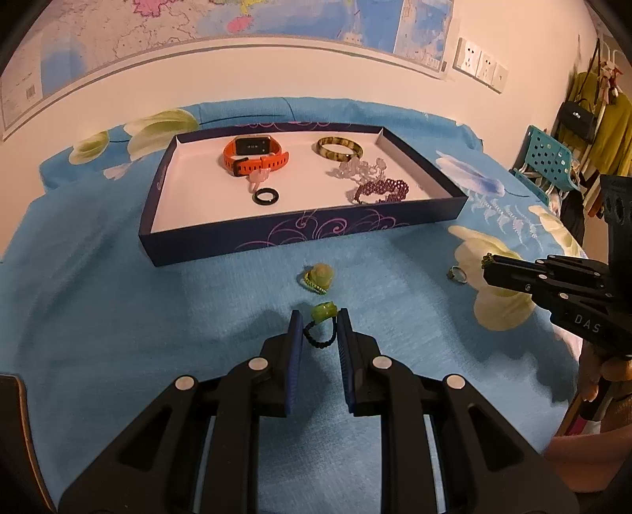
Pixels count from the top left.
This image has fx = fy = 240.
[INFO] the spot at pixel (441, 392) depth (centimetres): 6
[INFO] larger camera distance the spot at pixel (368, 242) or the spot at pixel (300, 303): spot at pixel (368, 242)
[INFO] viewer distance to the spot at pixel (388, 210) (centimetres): 19
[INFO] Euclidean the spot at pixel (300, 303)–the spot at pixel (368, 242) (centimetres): 8
